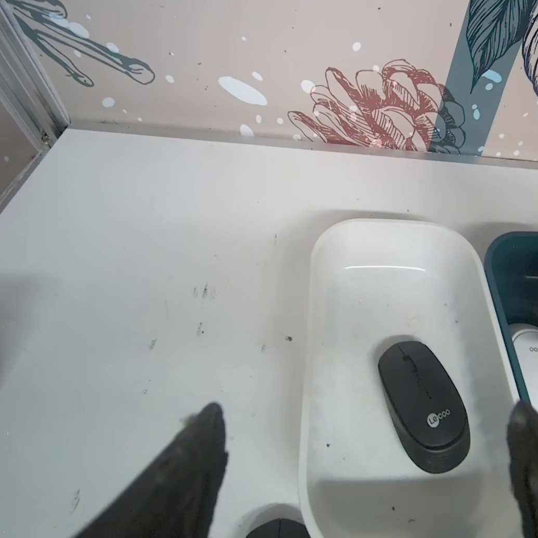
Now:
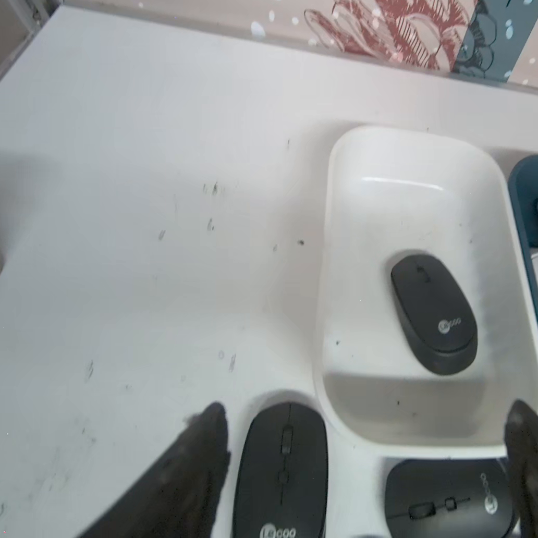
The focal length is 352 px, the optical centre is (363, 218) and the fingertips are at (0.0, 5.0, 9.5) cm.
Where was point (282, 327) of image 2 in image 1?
[270, 432]
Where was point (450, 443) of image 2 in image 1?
out of view
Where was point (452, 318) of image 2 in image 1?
[440, 410]
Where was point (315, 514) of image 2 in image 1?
out of view
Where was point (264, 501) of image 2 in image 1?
out of view
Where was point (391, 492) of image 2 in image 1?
out of view
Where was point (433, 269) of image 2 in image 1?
[419, 357]
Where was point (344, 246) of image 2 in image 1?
[331, 338]
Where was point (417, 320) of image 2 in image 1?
[405, 415]
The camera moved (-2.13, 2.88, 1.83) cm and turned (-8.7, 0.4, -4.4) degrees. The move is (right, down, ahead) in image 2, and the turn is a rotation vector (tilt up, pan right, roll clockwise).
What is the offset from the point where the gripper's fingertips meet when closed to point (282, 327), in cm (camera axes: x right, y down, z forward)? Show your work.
Same point in image 1: (270, 432)
Lens distortion: small, but non-square pixels can throw off triangulation
Depth by eye: about 28.9 cm
Right of the camera: about -6.7 cm
Down from the camera: about 8.4 cm
From the fingertips = (right, down, depth) - fingertips = (-6.7, 8.4, 28.9) - (0.0, 5.0, 9.5) = (-6.7, 3.4, 19.4) cm
Between the fingers? no
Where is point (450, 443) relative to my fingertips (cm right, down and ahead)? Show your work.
Same point in image 1: out of view, so can't triangulate
Depth by eye: about 21.7 cm
Right of the camera: about 5.4 cm
Down from the camera: about 13.0 cm
From the fingertips = (right, down, depth) - fingertips = (5.4, 13.0, 21.7) - (0.0, 5.0, 9.5) = (5.4, 8.0, 12.2) cm
Between the fingers? no
